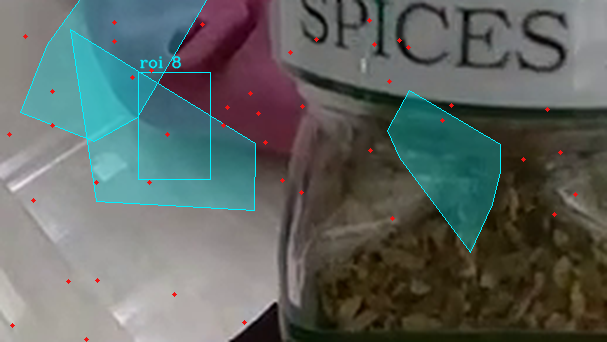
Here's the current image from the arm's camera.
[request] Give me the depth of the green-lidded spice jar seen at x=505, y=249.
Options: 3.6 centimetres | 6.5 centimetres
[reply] 6.5 centimetres
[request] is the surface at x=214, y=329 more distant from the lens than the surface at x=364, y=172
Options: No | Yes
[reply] Yes
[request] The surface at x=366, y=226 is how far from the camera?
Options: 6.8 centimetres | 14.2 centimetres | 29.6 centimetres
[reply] 6.8 centimetres
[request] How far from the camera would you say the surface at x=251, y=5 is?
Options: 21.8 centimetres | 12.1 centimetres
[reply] 21.8 centimetres
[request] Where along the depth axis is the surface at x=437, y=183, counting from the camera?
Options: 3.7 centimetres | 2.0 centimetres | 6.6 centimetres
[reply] 6.6 centimetres
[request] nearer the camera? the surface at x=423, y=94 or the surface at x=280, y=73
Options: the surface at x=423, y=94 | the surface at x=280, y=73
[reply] the surface at x=423, y=94
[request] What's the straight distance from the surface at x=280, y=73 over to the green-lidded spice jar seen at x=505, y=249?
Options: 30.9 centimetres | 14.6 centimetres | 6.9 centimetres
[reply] 14.6 centimetres
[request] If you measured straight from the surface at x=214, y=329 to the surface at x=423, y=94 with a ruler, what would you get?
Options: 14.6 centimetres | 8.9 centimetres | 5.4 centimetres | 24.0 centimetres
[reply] 14.6 centimetres
